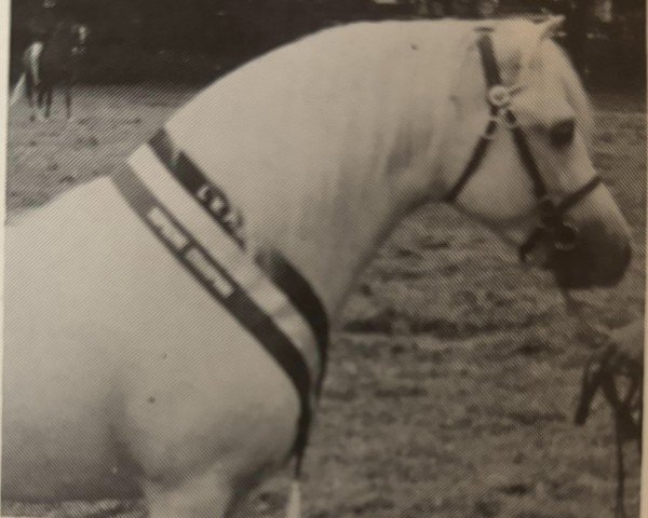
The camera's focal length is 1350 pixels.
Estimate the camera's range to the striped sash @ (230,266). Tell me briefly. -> 2.67 m, roughly.
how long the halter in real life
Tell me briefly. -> It measures roughly 0.45 m.
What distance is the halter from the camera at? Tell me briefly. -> Somewhere near 2.71 m.
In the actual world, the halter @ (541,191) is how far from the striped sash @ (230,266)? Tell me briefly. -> Somewhere around 0.64 m.
